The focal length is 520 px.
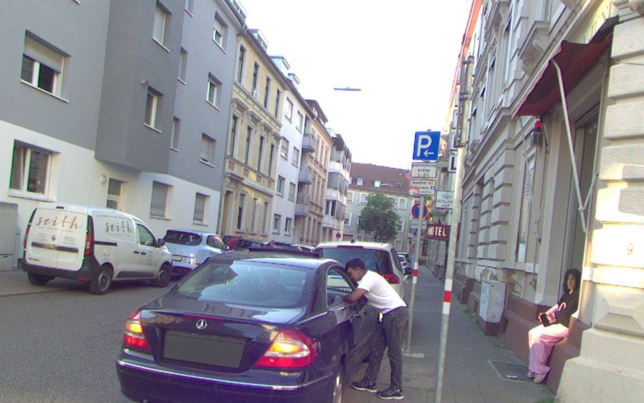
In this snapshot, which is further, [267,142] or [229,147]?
[267,142]

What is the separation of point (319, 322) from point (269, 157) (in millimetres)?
31190

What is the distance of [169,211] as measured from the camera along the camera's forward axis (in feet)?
69.8

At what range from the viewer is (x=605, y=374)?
516 cm

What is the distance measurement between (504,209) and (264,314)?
9300 mm

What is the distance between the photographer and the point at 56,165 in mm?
14356

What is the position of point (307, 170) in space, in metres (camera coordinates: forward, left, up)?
(43.69, 1.29, 2.44)

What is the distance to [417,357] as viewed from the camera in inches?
297

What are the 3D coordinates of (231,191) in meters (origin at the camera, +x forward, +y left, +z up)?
(28.08, 4.93, 0.50)

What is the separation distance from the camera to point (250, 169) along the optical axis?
3098 cm

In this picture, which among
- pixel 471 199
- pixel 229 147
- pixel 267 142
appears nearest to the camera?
pixel 471 199

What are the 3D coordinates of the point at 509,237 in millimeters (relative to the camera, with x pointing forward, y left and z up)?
(11722, -4081, -766)

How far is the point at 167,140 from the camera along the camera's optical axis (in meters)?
18.3

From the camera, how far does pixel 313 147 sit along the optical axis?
4482cm

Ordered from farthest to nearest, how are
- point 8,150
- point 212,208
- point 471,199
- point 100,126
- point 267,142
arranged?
point 267,142
point 212,208
point 471,199
point 100,126
point 8,150

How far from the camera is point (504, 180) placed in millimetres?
11971

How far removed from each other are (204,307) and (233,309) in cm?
22

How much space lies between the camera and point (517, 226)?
35.6 ft

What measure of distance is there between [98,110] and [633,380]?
15299mm

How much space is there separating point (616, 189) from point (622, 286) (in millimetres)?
937

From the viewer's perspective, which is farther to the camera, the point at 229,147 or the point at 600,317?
the point at 229,147

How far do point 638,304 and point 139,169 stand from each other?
51.7 feet

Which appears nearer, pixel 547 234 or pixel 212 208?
pixel 547 234
